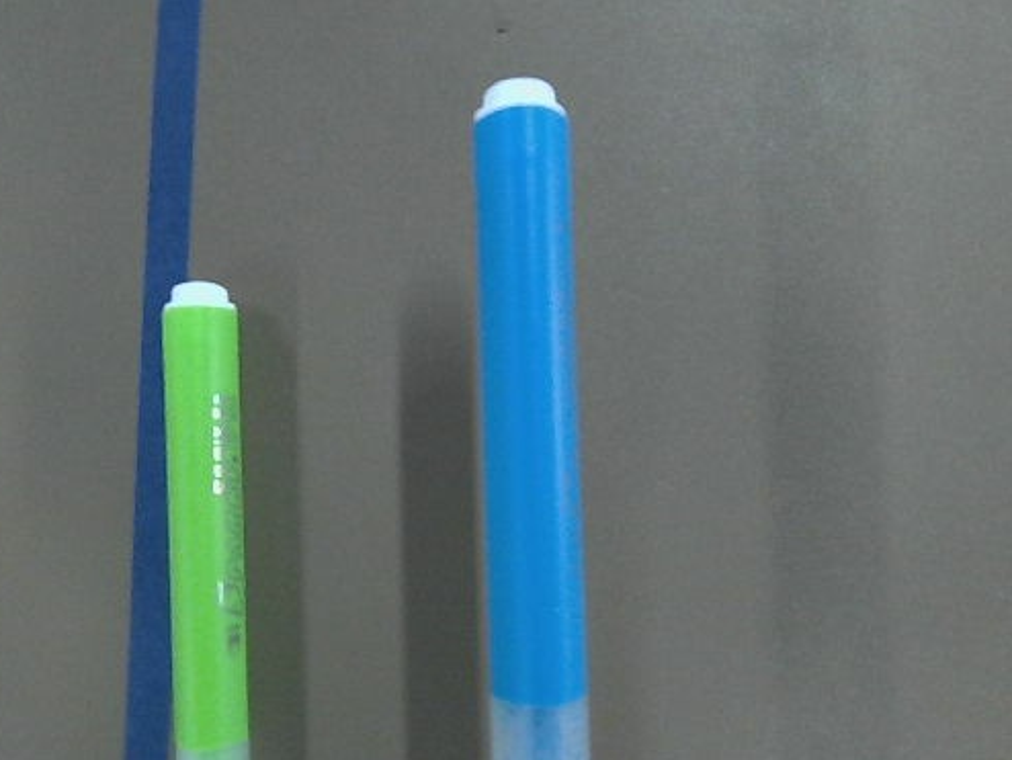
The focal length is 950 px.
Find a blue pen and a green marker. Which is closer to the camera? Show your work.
Blue pen: pixel (523, 128), depth ≈ 14.5 cm
Green marker: pixel (199, 318), depth ≈ 19.9 cm
Compare the depths: 14.5 < 19.9
Closer: blue pen
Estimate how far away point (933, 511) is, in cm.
20.0
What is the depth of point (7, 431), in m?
0.215
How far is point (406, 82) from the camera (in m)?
0.214
